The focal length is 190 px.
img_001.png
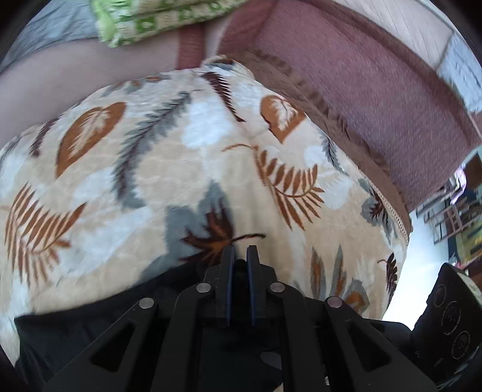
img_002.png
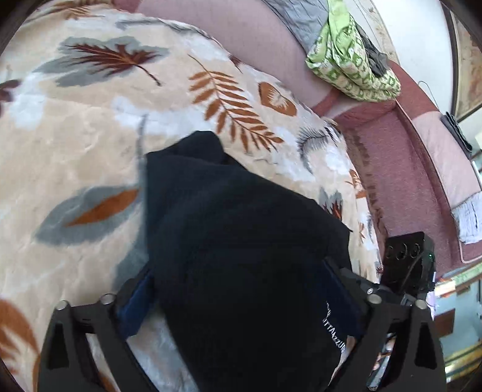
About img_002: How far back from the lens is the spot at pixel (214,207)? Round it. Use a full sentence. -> The z-distance from the camera to the spot at pixel (214,207) is 0.12 m.
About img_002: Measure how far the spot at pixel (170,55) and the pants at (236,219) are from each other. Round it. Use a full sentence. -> A straight line from the spot at pixel (170,55) to the pants at (236,219) would be 0.23 m long.
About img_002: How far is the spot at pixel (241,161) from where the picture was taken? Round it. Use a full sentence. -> The photo places the spot at pixel (241,161) at a depth of 0.20 m.
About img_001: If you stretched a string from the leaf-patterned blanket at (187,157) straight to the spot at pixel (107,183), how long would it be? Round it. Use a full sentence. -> The 3D distance between the leaf-patterned blanket at (187,157) and the spot at pixel (107,183) comes to 0.11 m.
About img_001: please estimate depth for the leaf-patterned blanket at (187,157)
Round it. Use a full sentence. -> The distance between the lens and the leaf-patterned blanket at (187,157) is 0.23 m.
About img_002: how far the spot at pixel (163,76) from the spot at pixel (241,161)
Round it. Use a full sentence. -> Measured point to point, the spot at pixel (163,76) and the spot at pixel (241,161) are 0.13 m apart.
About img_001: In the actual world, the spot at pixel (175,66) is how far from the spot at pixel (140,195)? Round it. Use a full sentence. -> The direct distance between the spot at pixel (175,66) and the spot at pixel (140,195) works out to 0.39 m.
